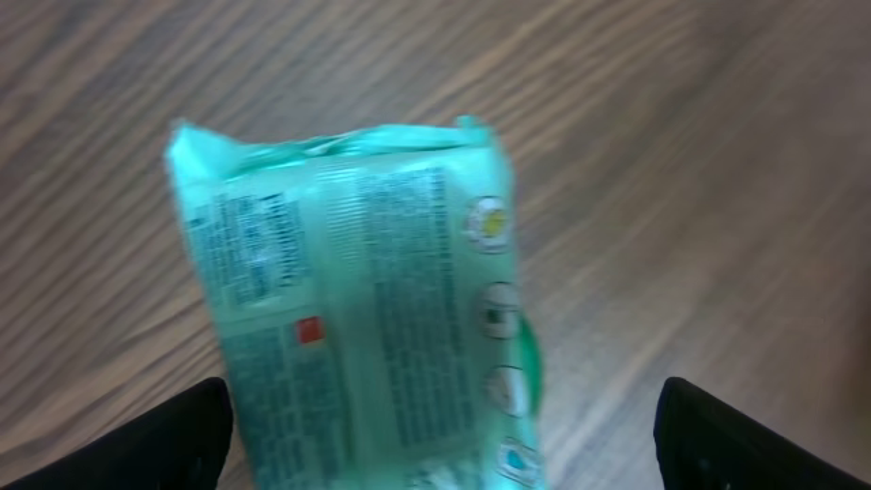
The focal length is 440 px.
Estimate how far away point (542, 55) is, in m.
0.213
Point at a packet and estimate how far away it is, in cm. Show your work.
Location: (349, 236)
Edge pixels: (212, 312), (519, 298)
Size in pixels = √((519 − 212)² + (312 − 298)²) = 307 px
Actual size ≈ 6.6 cm
Distance = focal length × actual size ÷ size in pixels = 440 × 6.6 ÷ 307 = 9.5 cm
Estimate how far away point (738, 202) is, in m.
0.230
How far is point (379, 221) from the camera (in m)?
0.093
